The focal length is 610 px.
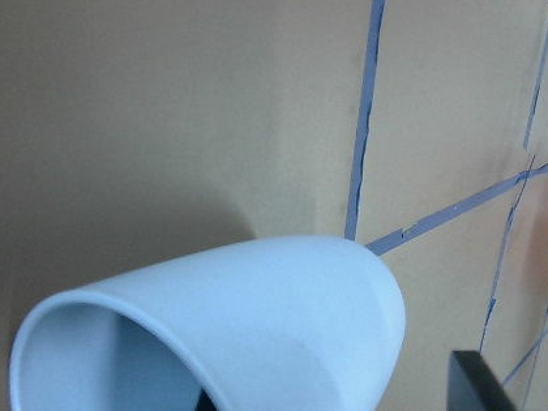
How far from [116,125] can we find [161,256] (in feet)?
0.15

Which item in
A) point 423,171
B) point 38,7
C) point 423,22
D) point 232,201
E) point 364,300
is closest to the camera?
point 38,7

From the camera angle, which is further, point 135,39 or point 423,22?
point 423,22

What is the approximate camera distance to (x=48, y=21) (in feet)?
0.47

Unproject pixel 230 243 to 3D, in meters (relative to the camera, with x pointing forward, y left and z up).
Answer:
(0.215, 0.015, -0.013)

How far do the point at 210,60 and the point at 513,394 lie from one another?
0.62 metres

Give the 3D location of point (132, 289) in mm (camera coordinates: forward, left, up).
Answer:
(126, 29, -17)

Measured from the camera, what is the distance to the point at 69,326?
0.16 m

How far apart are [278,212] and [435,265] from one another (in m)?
0.18

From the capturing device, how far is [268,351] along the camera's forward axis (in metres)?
0.13

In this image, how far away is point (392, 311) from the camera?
0.574 ft

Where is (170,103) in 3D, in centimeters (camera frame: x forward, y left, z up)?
(17.7, 2.9, 2.9)

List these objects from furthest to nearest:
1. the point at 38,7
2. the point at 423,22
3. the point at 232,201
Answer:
the point at 423,22 → the point at 232,201 → the point at 38,7

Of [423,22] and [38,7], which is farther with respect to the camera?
[423,22]

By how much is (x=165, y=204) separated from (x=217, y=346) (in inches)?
2.95

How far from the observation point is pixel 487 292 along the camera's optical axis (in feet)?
1.57

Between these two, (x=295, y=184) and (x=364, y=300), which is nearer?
(x=364, y=300)

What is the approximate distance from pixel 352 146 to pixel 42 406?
0.16 metres

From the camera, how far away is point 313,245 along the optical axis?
0.569 feet

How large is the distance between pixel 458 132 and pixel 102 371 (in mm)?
252

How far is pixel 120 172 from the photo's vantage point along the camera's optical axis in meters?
0.17

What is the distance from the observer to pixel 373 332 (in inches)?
6.29

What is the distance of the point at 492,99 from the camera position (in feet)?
1.23
